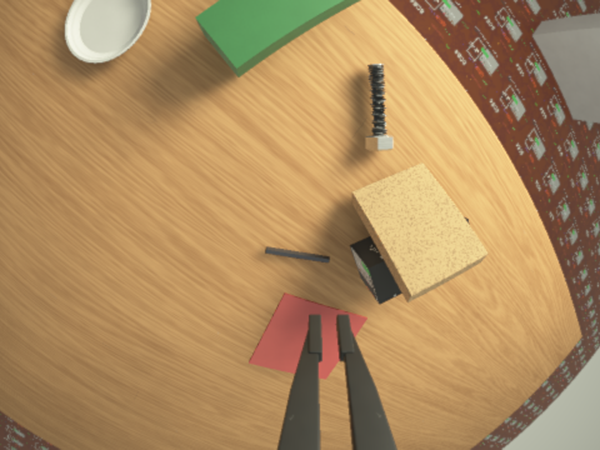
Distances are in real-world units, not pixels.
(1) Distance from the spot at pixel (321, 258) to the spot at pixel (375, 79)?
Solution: 0.135 metres.
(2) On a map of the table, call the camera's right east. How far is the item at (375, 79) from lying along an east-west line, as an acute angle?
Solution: 86°.
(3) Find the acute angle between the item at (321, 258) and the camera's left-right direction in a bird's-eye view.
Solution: 14°.
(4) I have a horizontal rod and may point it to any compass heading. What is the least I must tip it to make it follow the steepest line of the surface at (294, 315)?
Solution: 0°.
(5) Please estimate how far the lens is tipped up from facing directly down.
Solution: 22°.
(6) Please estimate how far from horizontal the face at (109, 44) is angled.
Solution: 1°.
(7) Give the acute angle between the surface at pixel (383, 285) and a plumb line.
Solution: 90°.
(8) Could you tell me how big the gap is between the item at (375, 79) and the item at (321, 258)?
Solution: 0.085 metres.
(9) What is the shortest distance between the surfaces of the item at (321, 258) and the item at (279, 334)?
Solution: 0.032 metres.
